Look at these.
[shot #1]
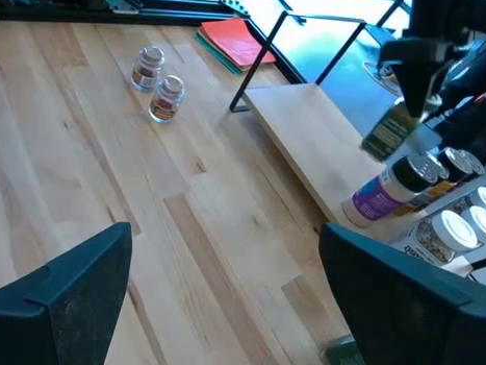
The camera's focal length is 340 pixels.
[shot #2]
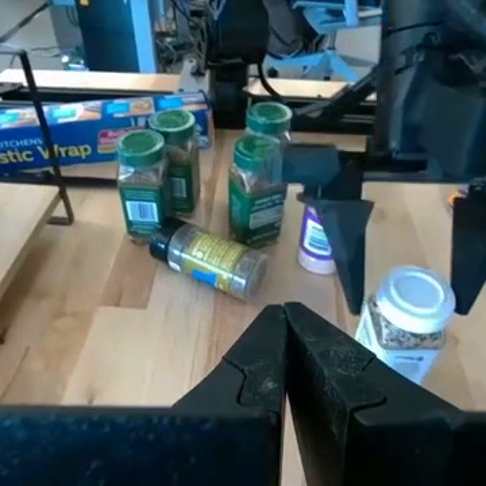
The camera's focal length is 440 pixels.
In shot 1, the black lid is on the right.
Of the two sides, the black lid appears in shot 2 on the left.
